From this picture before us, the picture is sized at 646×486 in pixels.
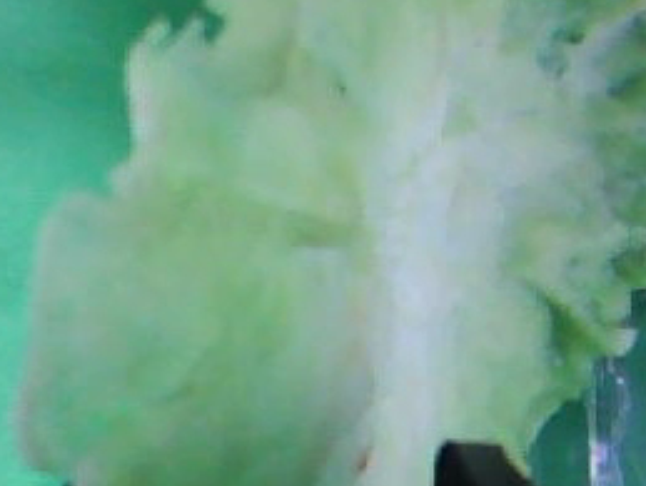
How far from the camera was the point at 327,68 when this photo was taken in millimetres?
101

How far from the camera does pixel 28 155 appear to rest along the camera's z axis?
0.166 m

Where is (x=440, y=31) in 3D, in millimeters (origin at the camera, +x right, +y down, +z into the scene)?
(12, -22, 129)

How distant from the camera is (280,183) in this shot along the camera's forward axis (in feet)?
0.320

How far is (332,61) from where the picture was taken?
102mm

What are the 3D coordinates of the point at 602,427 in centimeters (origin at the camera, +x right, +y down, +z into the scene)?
(4.2, 2.7, 18.6)

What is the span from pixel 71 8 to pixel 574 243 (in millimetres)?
73

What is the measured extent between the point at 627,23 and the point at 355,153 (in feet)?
0.214

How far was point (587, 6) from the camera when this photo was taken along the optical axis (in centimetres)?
15.3

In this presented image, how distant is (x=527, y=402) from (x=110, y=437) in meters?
0.100

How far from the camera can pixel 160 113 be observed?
8.9 centimetres

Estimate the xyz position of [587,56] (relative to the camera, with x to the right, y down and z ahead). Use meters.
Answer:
(0.033, -0.023, 0.155)

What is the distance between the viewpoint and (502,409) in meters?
0.169

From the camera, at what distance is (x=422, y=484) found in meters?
0.137

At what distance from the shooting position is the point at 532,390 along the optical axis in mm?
174
